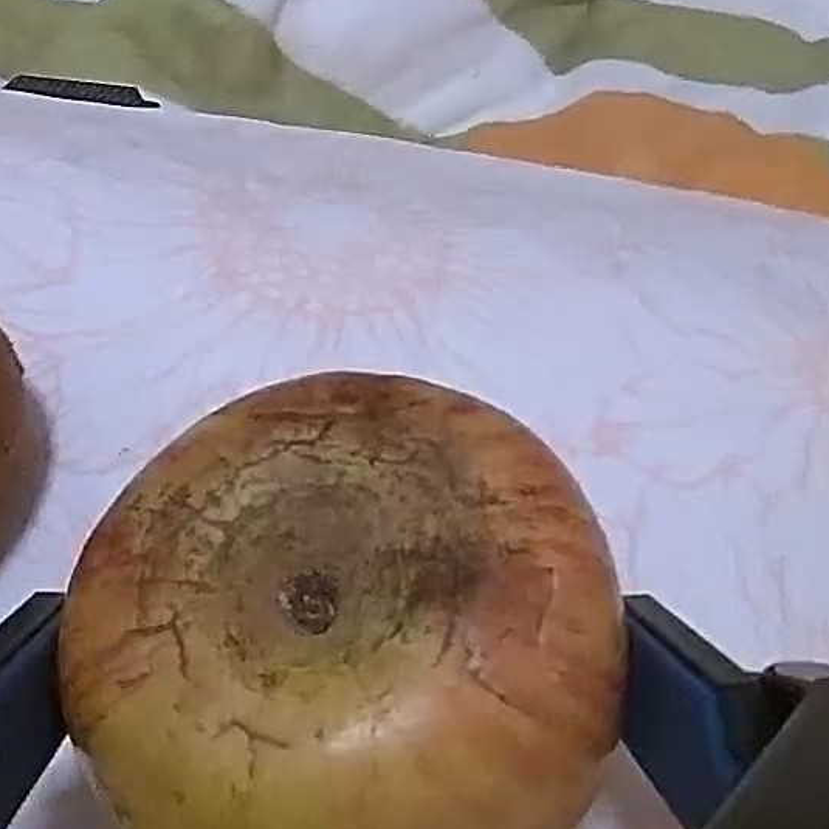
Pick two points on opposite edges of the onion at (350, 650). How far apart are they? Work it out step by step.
True span ≈ 6.0 cm
Edge pixels: (58, 650), (626, 650)
Apparent span = 626 − 58 = 568 px
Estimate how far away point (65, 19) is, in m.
0.50
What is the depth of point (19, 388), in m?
0.18
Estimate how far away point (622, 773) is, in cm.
16.9
